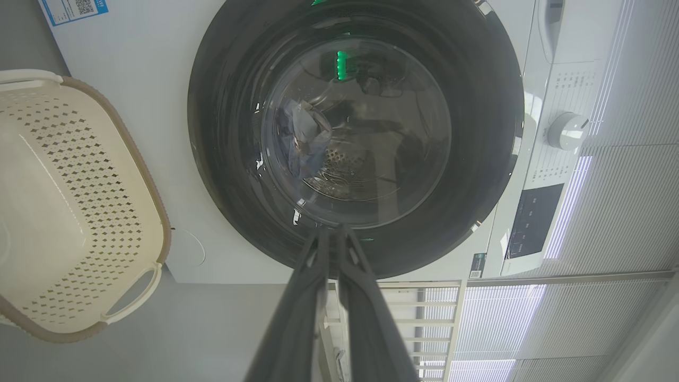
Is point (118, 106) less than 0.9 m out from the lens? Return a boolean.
True
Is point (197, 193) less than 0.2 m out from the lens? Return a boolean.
False
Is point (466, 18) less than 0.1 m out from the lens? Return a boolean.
False
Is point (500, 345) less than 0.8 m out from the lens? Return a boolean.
False
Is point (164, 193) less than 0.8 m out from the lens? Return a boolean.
True
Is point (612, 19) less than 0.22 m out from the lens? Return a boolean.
False
